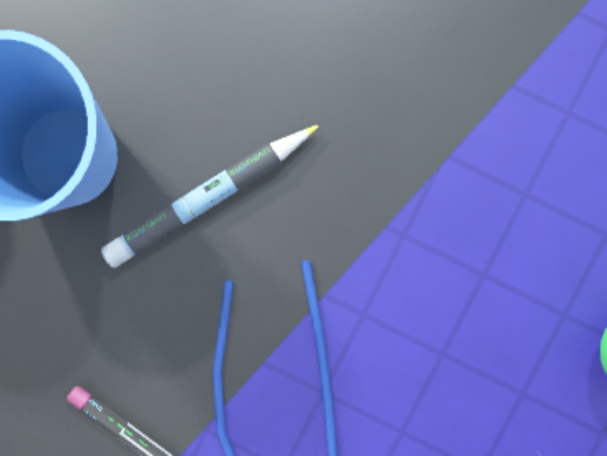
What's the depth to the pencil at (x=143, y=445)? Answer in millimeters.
About 367 mm

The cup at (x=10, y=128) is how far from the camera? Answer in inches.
About 14.0 in

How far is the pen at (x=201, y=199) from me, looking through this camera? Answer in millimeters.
About 368 mm

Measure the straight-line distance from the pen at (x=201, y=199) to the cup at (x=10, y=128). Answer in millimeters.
About 89 mm

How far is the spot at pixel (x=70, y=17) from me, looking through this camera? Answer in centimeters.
About 37.9 cm

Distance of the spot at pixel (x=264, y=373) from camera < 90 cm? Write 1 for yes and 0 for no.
1

